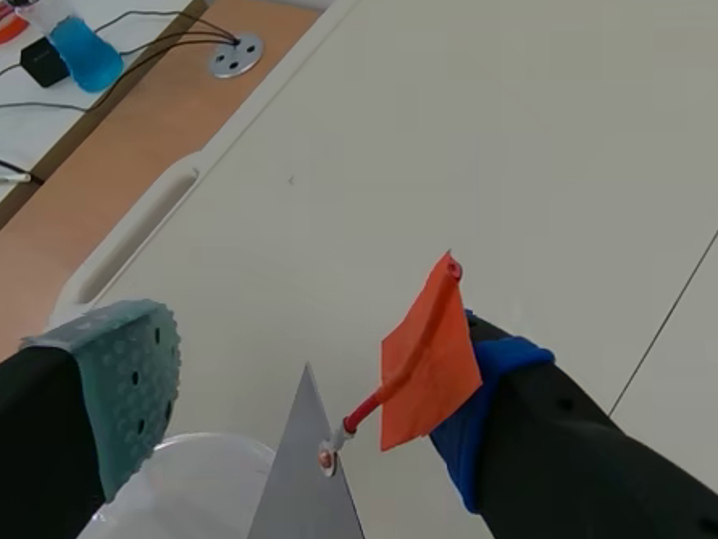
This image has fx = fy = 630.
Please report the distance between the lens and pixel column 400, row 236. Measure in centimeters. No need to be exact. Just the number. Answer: 32
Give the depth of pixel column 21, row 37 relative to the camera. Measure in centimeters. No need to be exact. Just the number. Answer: 99
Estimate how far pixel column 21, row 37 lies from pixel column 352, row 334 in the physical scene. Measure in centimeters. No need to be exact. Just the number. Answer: 95
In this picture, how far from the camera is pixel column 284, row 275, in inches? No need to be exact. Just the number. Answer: 13
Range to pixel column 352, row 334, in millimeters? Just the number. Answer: 295
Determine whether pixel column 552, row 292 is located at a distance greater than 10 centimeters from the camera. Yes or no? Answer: yes
